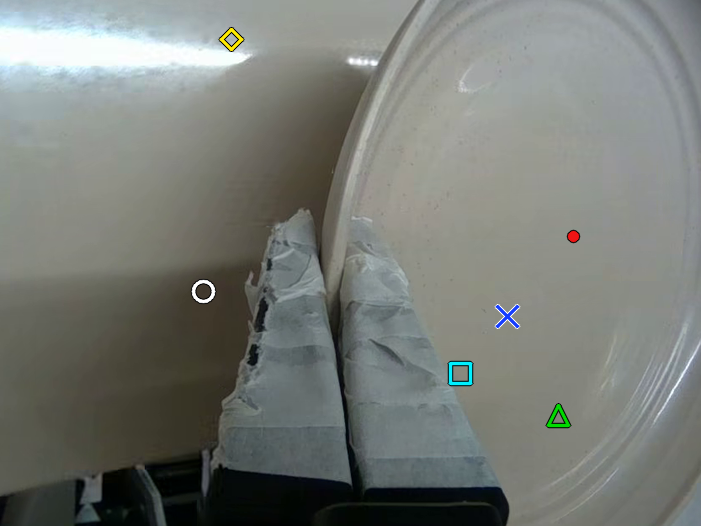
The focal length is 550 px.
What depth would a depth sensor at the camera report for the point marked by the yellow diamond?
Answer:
It's 19.1 centimetres away.
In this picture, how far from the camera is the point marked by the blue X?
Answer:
Close to 18.8 centimetres.
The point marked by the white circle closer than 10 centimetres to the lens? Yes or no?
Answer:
No
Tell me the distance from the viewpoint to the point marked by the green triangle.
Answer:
Roughly 20.2 centimetres from the viewpoint.
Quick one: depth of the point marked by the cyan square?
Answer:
Approximately 18.2 centimetres.
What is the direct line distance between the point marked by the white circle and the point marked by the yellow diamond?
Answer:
Just about 9.1 centimetres.
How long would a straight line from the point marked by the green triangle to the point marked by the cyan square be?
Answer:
roughly 4.6 centimetres
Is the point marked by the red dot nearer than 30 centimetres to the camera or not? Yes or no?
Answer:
Yes
